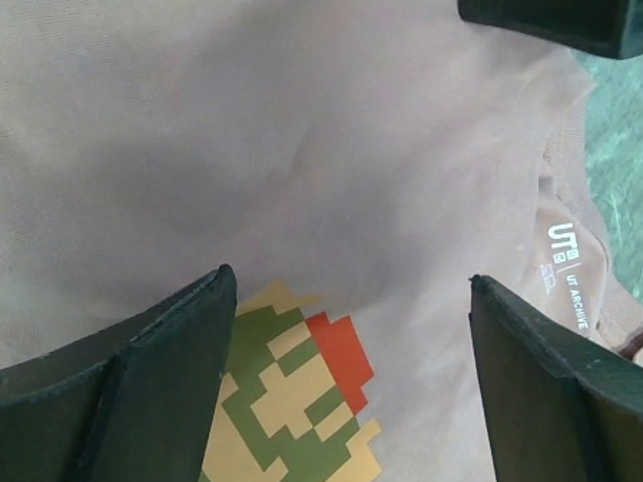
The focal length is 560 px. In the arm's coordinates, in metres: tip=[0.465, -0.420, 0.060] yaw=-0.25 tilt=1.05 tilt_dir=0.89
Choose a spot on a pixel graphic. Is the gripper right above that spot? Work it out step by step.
Pixel graphic: at (289, 414)
Where the gripper would land: (287, 275)
Gap right in the picture ≈ 0.002 m
Gap up in the picture ≈ -0.046 m
Picture right, in the arm's axes = (cos(yaw), sin(yaw)) = (cos(-0.25), sin(-0.25)) = (0.969, -0.247)
Picture up, in the arm's axes = (-sin(yaw), cos(yaw)) = (0.247, 0.969)
Move = gap right × picture right + gap up × picture up = 0.002 × (0.969, -0.247) + (-0.046) × (0.247, 0.969) = (-0.009, -0.045) m
New position = tip + move = (0.465, -0.420) + (-0.009, -0.045) = (0.456, -0.465) m
Distance to move = √((-0.009)² + (-0.045)²) = 0.046 m
Lined up (within 0.02 m)? 0.046 ≥ 0.02, so no
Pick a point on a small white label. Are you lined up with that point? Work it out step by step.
Small white label: at (564, 258)
Where the gripper would land: (287, 275)
Gap right in the picture ≈ 0.142 m
Gap up in the picture ≈ 0.003 m
Picture right, in the arm's axes = (cos(yaw), sin(yaw)) = (cos(-0.25), sin(-0.25)) = (0.969, -0.247)
Picture up, in the arm's axes = (-sin(yaw), cos(yaw)) = (0.247, 0.969)
Move = gap right × picture right + gap up × picture up = 0.142 × (0.969, -0.247) + 0.003 × (0.247, 0.969) = (0.138, -0.032) m
New position = tip + move = (0.465, -0.420) + (0.138, -0.032) = (0.603, -0.452) m
Distance to move = √(0.138² + (-0.032)²) = 0.142 m
Lined up (within 0.02 m)? 0.142 ≥ 0.02, so no
